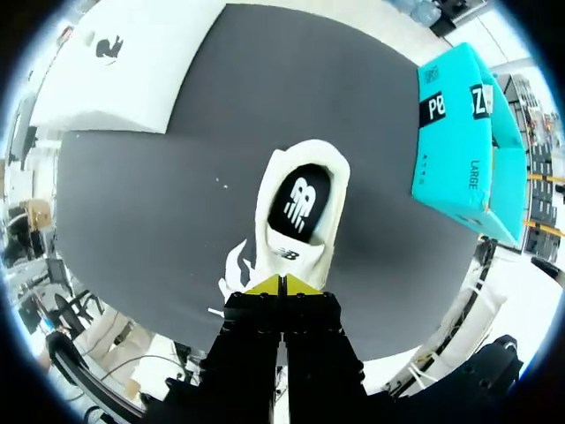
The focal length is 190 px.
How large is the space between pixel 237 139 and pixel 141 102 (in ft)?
0.458

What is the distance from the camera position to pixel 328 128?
242 mm

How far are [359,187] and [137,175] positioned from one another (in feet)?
1.133

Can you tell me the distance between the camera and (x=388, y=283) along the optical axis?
0.955 ft

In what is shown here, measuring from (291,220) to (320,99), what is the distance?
17.8 cm

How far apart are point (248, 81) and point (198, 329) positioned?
0.429m

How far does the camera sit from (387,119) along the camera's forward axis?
247mm

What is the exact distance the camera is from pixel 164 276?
253 millimetres

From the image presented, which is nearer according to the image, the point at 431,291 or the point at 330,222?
the point at 330,222

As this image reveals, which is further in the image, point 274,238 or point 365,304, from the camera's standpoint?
point 365,304

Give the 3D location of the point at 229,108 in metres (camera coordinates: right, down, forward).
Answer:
(-0.075, -0.139, 0.226)

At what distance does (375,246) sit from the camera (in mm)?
276

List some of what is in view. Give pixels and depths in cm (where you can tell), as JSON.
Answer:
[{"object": "sneaker", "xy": [296, 221], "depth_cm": 21.8}, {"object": "black insole", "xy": [301, 202], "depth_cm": 21.4}, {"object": "white shoebox", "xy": [124, 71]}]

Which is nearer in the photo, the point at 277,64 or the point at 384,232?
the point at 277,64

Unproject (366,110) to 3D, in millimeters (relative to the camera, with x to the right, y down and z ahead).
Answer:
(129, -152, 242)

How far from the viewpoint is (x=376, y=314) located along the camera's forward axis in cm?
30.0

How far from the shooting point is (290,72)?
224mm

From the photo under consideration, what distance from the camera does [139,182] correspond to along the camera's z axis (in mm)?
228
